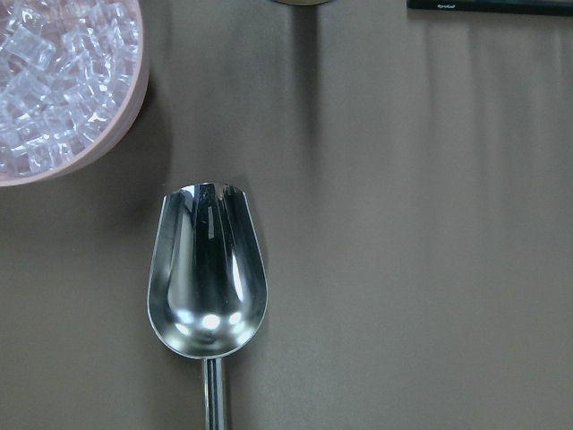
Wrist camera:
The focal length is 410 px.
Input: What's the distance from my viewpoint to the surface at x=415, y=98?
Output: 38.8 cm
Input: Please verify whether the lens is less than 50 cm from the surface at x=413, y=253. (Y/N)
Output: Y
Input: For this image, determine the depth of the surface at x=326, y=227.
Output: 38.4 cm
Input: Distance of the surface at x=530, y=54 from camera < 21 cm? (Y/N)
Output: N
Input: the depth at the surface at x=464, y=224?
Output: 38.6 cm
